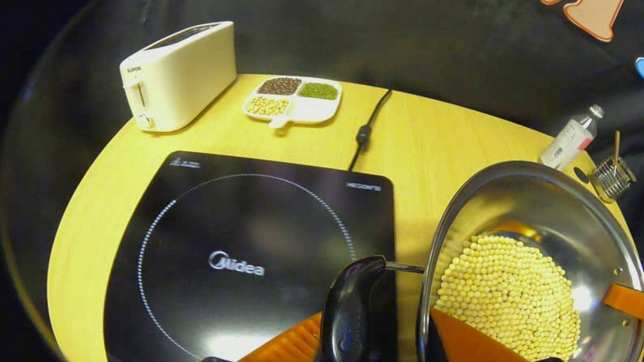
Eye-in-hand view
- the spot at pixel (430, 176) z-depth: 328 millimeters.
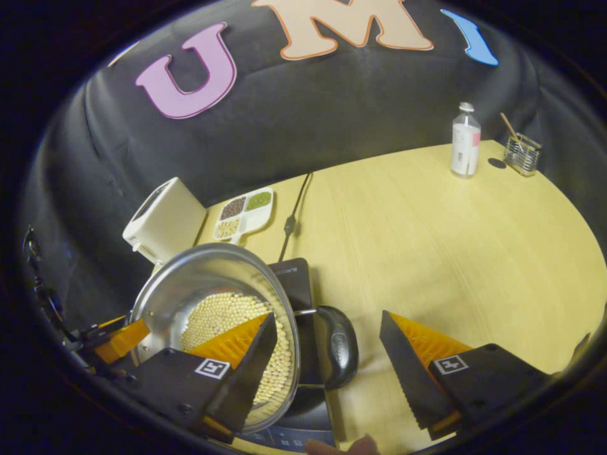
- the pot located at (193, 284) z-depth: 257 millimeters.
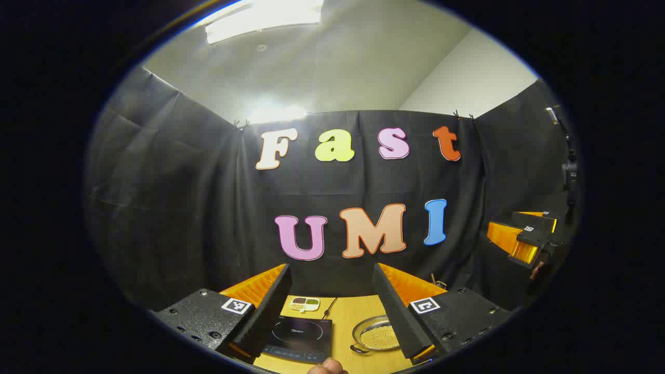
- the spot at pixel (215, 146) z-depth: 818 millimeters.
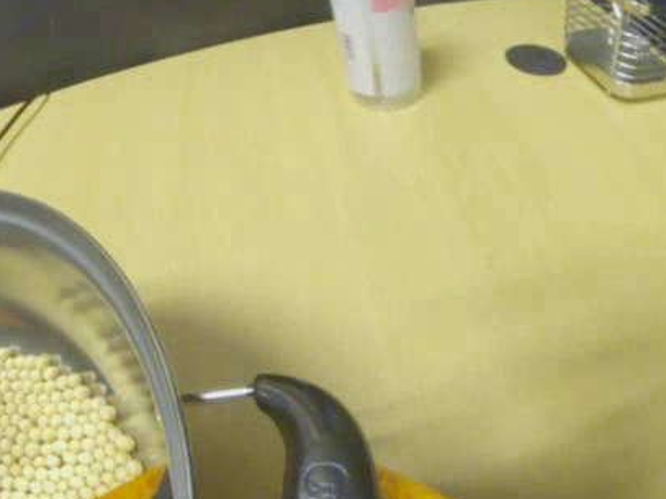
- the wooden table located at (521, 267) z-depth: 276 millimeters.
